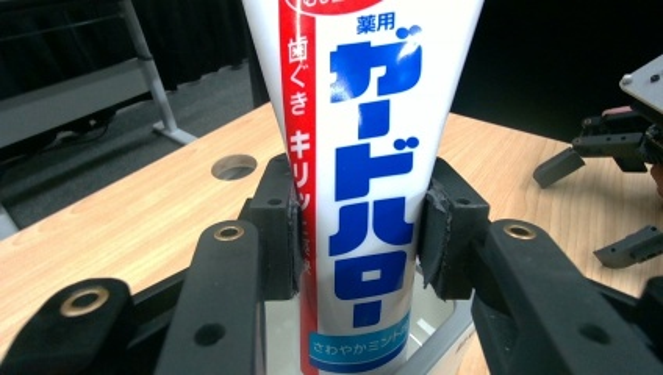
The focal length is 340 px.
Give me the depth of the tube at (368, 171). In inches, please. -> 3.3 inches
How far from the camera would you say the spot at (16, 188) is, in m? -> 1.385 meters
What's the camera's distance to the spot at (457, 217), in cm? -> 7.9 centimeters
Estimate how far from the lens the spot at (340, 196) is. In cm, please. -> 8.4 centimeters
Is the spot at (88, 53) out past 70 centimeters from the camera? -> yes
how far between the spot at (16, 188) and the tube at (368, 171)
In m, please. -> 1.844 meters
